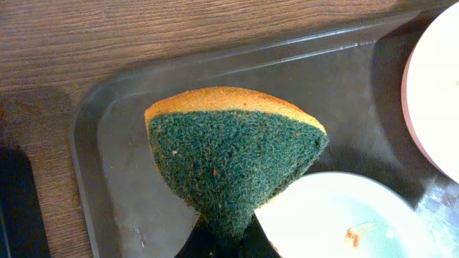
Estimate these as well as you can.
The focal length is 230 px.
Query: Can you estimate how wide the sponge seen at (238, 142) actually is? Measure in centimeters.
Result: 4.7 centimeters
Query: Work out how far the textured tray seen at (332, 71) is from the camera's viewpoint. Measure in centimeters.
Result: 21.9 centimeters
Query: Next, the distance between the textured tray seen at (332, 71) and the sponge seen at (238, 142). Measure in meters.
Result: 0.186 meters
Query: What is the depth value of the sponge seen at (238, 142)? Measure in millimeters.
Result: 71 millimeters
